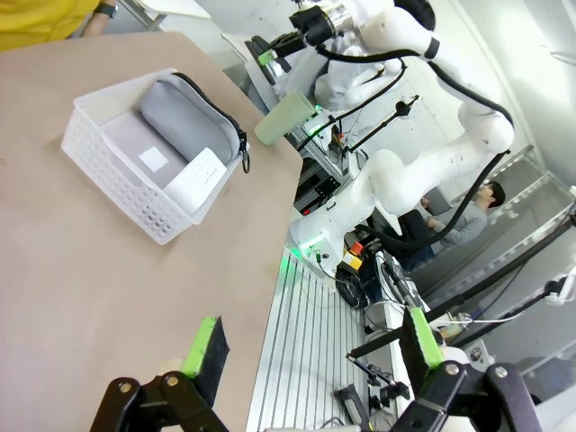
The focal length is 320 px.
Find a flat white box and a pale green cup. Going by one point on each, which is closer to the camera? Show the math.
Flat white box: at (196, 175), depth ≈ 40.1 cm
Pale green cup: at (283, 118), depth ≈ 85.4 cm
Compare the depths: 40.1 < 85.4
Answer: flat white box
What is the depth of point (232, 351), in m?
0.40
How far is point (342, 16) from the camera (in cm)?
56.8
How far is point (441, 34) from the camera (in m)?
2.08
